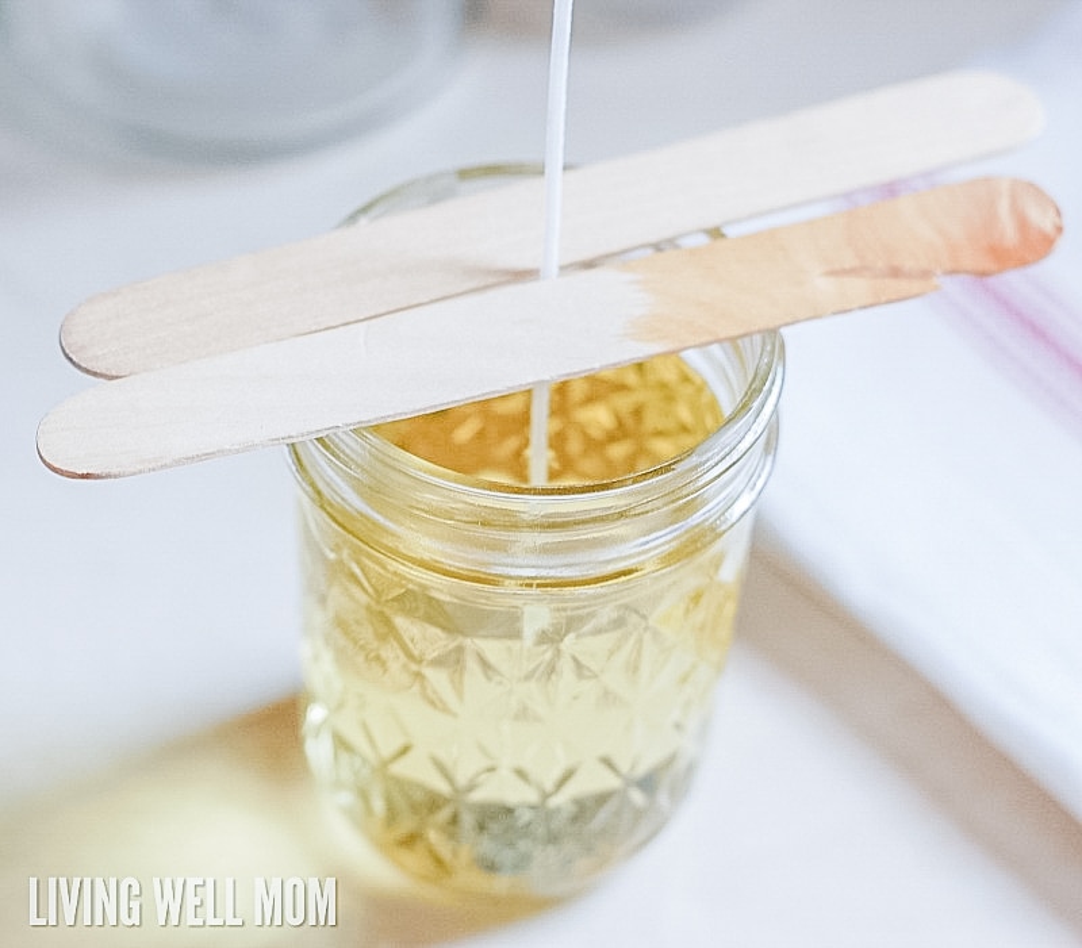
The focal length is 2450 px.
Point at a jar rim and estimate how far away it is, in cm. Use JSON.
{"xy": [679, 464], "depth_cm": 35.1}
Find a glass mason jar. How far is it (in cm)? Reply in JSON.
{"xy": [522, 633], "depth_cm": 37.3}
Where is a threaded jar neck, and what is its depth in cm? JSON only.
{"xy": [559, 511], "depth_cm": 34.6}
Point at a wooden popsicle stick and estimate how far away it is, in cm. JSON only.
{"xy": [549, 333], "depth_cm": 34.2}
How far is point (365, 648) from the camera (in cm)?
38.6
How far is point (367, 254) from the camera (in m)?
0.365
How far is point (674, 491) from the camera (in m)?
0.354
